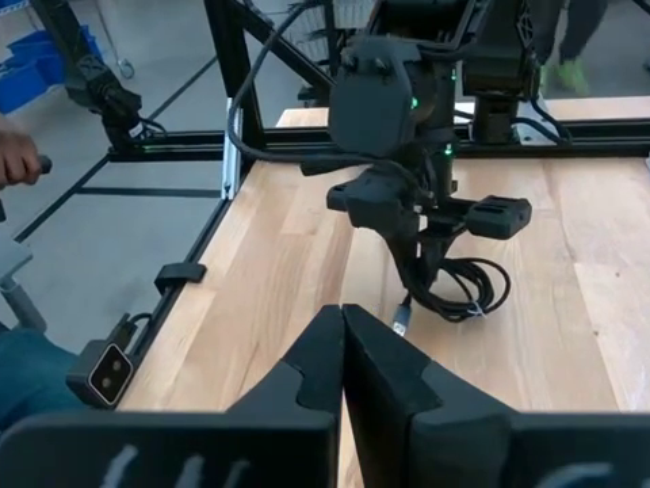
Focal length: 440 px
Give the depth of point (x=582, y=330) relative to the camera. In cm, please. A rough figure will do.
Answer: 40cm.
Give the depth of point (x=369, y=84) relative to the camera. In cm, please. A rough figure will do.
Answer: 27cm.
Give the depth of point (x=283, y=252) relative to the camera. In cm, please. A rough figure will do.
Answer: 53cm.
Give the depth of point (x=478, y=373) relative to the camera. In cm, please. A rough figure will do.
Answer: 38cm.
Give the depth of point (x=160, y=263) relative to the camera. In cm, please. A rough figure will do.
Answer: 170cm.
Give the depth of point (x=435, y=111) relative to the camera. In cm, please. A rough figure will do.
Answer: 32cm.
